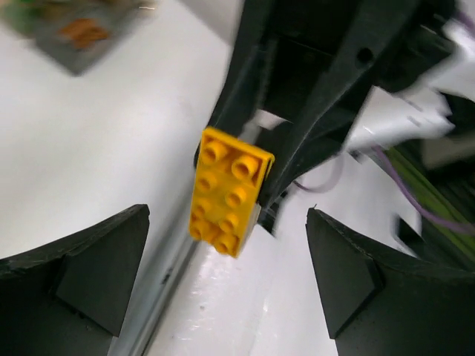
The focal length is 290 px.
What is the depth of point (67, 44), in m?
0.386
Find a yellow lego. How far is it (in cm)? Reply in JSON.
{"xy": [233, 167], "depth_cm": 12.1}
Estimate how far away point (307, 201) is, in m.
0.629
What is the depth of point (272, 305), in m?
0.494
